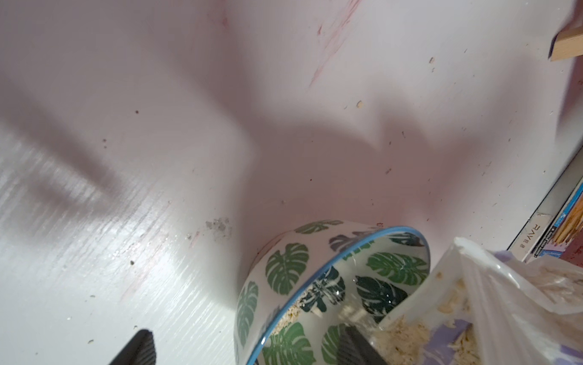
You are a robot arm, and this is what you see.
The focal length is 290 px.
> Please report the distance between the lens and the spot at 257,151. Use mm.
approx. 138 mm
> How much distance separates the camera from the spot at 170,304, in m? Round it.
approx. 0.14 m
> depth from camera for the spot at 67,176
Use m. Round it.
approx. 0.09 m
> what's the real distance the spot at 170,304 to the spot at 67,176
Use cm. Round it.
approx. 8 cm
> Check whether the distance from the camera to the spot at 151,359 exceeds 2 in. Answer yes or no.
yes
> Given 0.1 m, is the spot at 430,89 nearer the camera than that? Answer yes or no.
no
